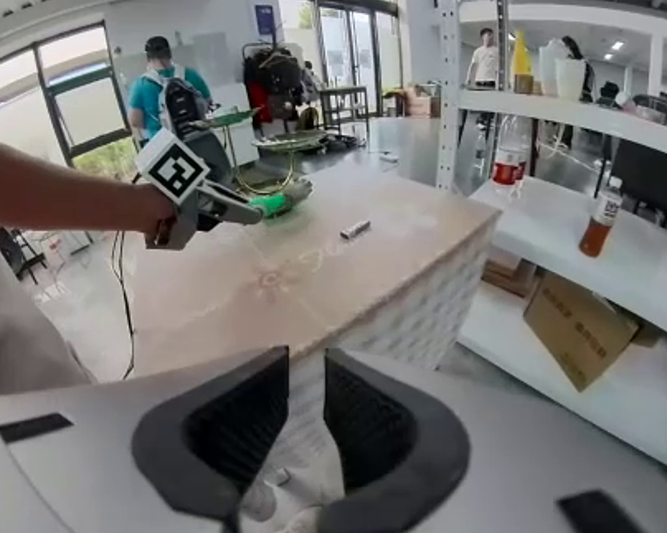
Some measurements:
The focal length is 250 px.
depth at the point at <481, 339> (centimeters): 94.1
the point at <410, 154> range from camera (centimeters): 259.3
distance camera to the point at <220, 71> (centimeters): 230.7
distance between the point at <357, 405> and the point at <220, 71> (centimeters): 355.0
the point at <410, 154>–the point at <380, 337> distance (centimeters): 267.3
